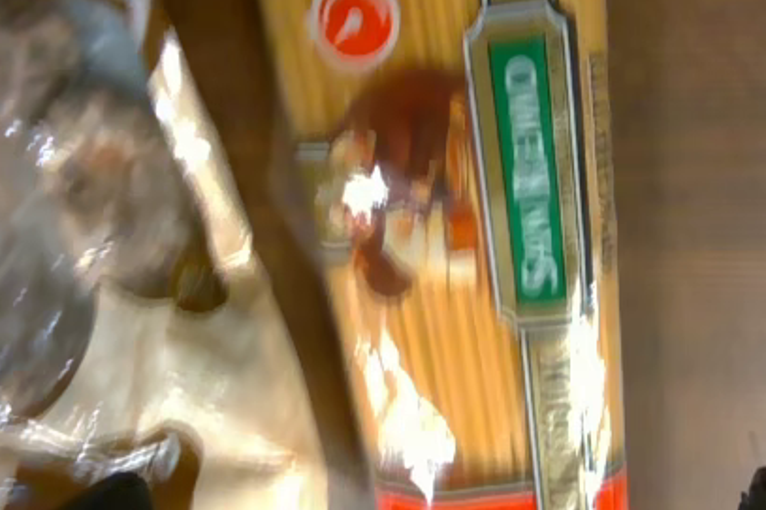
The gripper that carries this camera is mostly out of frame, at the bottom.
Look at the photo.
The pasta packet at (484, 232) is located 7.7 cm from the end effector's fingertips.
